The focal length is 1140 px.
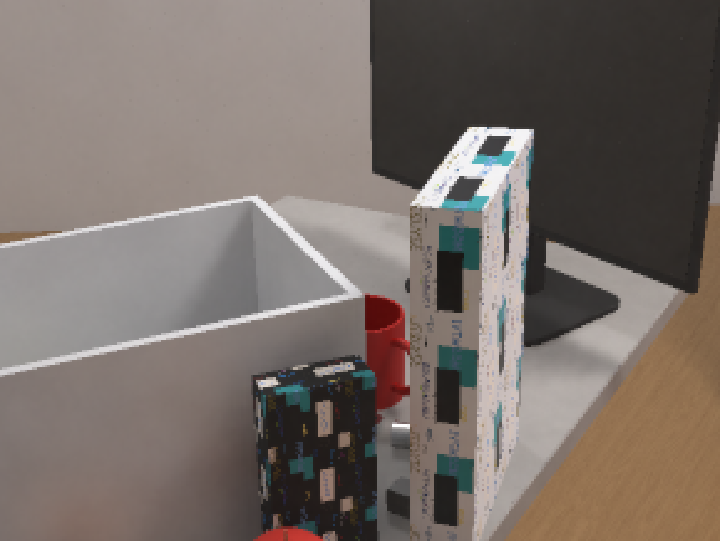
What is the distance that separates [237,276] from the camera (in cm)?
117.4

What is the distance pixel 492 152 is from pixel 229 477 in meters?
0.348

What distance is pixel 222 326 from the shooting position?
2.951 feet

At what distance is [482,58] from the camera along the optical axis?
4.404ft

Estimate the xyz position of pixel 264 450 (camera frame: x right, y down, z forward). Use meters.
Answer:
(-0.077, 0.145, 0.913)

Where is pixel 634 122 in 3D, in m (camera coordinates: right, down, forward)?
(0.274, -0.148, 1.203)

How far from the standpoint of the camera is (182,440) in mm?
923

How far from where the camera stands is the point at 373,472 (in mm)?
947

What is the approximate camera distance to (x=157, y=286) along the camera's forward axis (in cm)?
113.9

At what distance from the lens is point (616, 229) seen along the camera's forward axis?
1.260m

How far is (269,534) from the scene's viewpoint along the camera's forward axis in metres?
0.889

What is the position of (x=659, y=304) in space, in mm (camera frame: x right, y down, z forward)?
(351, 41, 1405)

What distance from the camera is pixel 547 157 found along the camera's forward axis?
4.293ft
